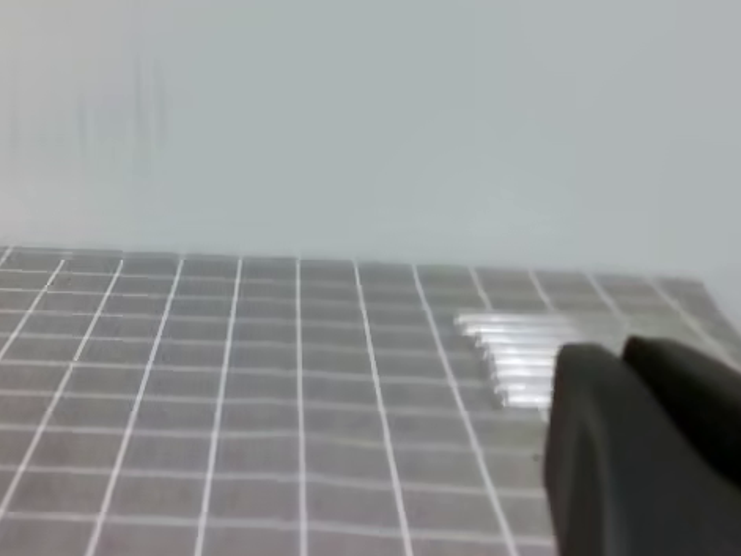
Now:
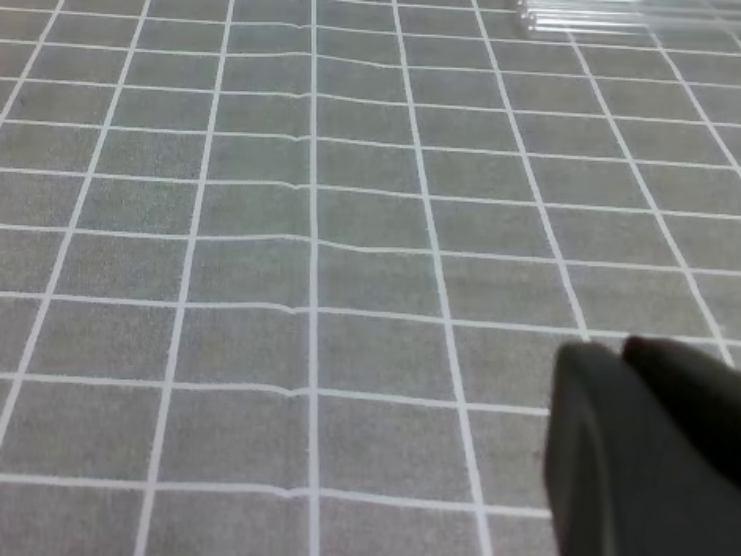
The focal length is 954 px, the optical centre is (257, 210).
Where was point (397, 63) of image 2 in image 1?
[381, 443]
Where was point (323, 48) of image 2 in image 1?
[310, 427]
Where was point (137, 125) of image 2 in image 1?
[132, 513]
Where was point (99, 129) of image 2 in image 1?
[95, 522]
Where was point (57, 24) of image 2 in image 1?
[58, 408]
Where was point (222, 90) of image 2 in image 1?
[214, 475]
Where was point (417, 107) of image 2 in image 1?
[403, 491]
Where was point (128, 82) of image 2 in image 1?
[123, 468]
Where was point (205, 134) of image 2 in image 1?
[197, 526]
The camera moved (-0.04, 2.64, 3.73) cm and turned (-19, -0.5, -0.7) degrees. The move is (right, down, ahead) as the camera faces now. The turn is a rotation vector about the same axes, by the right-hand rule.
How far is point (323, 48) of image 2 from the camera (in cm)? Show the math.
Match in image 1: (310, 427)
Lens distortion: small
Without the rotation = (310, 427) rotated by (19, 0.5, 0.7) degrees = (317, 107)
Disparity in y = 107 − 48 = 59 px
Pixels from centre = 107 − 210 = -103 px
Depth = (focal length × move down − pixels from centre × move ahead) ÷ disparity = (954 × 2.64 − (-103) × 3.73) ÷ 59 = (2518.56 − (-384.19)) ÷ 59 = 2902.75 ÷ 59 = 49.2 cm
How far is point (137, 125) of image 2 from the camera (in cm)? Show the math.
Match in image 1: (132, 513)
Lens distortion: small
Without the rotation = (132, 513) rotated by (19, 0.5, 0.7) degrees = (144, 185)
Disparity in y = 185 − 125 = 60 px
Pixels from centre = 185 − 210 = -25 px
Depth = (focal length × move down − pixels from centre × move ahead) ÷ disparity = (954 × 2.64 − (-25) × 3.73) ÷ 60 = (2518.56 − (-93.25)) ÷ 60 = 2611.81 ÷ 60 = 43.5 cm
